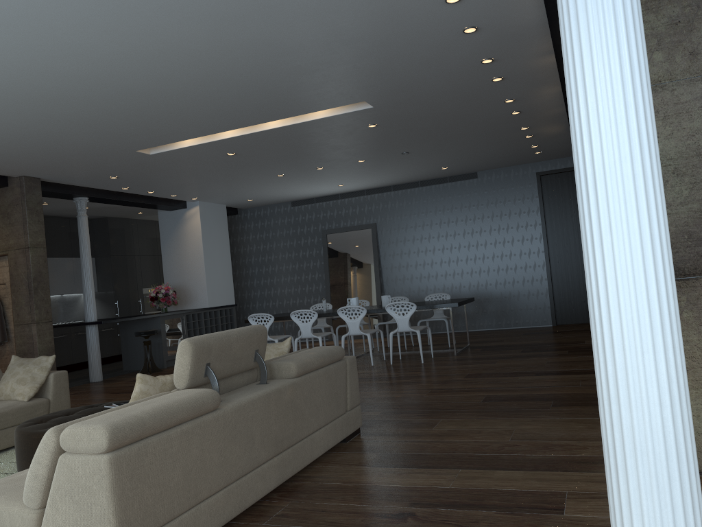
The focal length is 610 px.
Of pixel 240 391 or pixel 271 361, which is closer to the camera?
pixel 240 391

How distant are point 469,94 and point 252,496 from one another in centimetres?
476

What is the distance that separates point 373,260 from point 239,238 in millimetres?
3242

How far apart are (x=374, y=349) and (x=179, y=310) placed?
4024mm

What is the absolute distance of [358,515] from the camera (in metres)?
3.00

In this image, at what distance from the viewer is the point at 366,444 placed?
4.28m

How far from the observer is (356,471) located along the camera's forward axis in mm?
3710

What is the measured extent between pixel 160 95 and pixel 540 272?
308 inches

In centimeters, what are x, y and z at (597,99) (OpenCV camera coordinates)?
(51, -34, 126)

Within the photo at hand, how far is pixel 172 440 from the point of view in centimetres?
264

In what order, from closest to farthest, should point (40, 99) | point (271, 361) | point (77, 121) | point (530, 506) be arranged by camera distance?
point (530, 506) → point (271, 361) → point (40, 99) → point (77, 121)

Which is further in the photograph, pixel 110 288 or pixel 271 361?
pixel 110 288

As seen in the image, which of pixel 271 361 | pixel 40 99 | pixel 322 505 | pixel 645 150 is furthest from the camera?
pixel 40 99

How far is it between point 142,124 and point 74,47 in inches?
80.0

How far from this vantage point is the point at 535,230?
11.1 meters

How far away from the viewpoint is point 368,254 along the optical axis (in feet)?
40.3

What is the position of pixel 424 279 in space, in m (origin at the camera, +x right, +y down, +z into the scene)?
(1.43, 0.32, 11.93)

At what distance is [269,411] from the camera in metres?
3.40

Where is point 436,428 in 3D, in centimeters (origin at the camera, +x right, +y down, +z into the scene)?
(64, 123, 454)

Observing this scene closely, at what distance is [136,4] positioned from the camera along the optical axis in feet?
12.4

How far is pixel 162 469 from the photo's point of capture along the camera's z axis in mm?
2559

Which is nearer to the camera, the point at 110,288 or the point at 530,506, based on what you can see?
the point at 530,506

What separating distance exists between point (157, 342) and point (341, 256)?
13.2 ft
